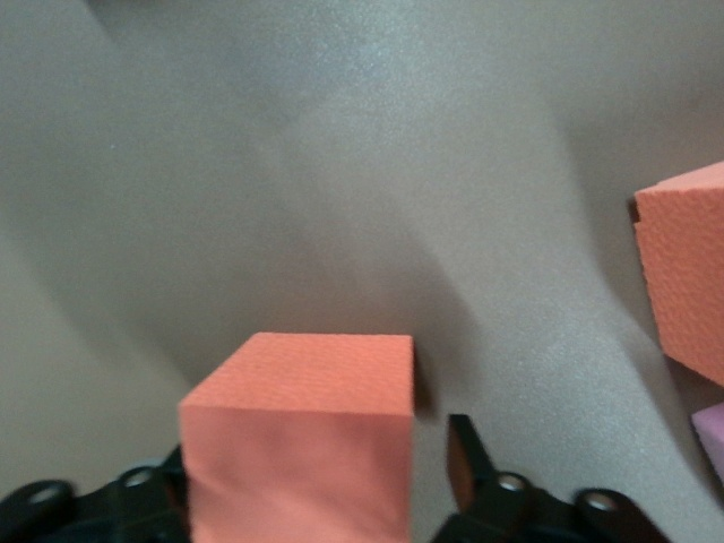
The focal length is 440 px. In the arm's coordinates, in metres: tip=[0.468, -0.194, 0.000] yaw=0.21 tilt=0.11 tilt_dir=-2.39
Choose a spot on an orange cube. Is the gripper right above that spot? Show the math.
Orange cube: at (298, 437)
Where the gripper would land: (341, 431)
Error right in the picture ≈ -0.001 m
Error up in the picture ≈ 0.031 m
Picture right, in the arm's axes = (cos(yaw), sin(yaw)) = (cos(0.21), sin(0.21)) = (0.978, 0.208)
Picture up, in the arm's axes = (-sin(yaw), cos(yaw)) = (-0.208, 0.978)
Move = error right * picture right + error up * picture up = -0.001 * (0.978, 0.208) + 0.031 * (-0.208, 0.978) = (-0.007, 0.030) m
New position = tip + move = (0.468, -0.194) + (-0.007, 0.030) = (0.461, -0.164) m
Length of the move = sqrt((-0.007)^2 + 0.030^2) = 0.031 m
Lined up (within 0.02 m)? 0.031 >= 0.02, so no
